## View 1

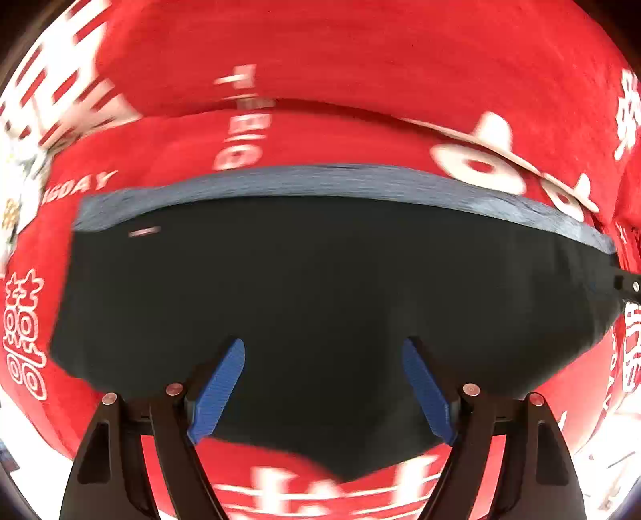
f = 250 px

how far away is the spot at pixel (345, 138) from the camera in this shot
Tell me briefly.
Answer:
0.210 m from the camera.
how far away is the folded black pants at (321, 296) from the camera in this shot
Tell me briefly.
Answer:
Estimated at 0.158 m.
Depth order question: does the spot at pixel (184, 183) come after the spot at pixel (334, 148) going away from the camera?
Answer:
no
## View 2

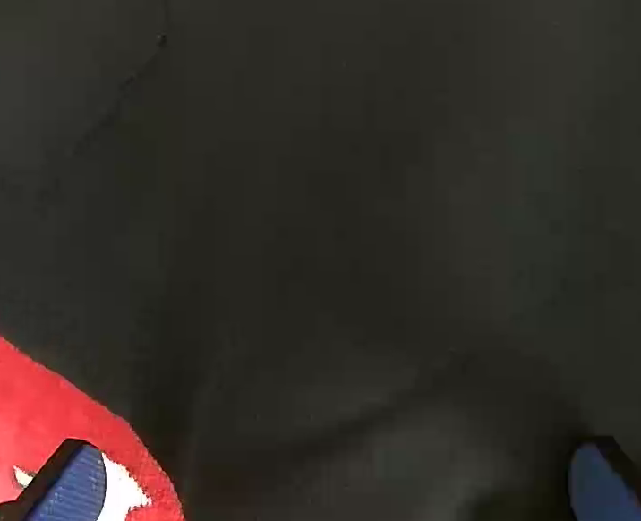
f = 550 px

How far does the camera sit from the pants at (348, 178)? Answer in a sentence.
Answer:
It's 0.124 m away.
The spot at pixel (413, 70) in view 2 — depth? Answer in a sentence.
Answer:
The spot at pixel (413, 70) in view 2 sits about 0.120 m away.
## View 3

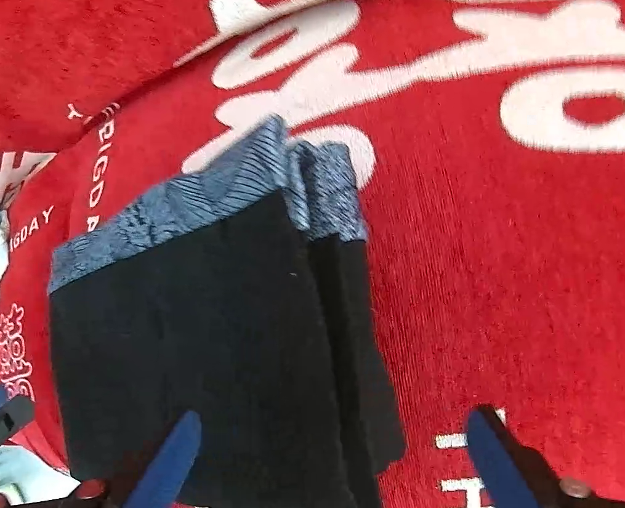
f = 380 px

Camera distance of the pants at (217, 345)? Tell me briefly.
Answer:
About 0.169 m.
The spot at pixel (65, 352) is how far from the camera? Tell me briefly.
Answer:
0.252 m from the camera.
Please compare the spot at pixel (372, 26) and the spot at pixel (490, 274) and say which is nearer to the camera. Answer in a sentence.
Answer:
That's the spot at pixel (490, 274).
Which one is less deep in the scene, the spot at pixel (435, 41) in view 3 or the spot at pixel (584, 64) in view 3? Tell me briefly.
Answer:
the spot at pixel (584, 64) in view 3
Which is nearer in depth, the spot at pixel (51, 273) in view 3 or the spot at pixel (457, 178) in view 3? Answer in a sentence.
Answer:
The spot at pixel (457, 178) in view 3 sits closer.
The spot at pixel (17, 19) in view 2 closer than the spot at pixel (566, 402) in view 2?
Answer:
no
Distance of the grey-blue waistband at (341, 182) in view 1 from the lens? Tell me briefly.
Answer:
Looks like 0.172 m.
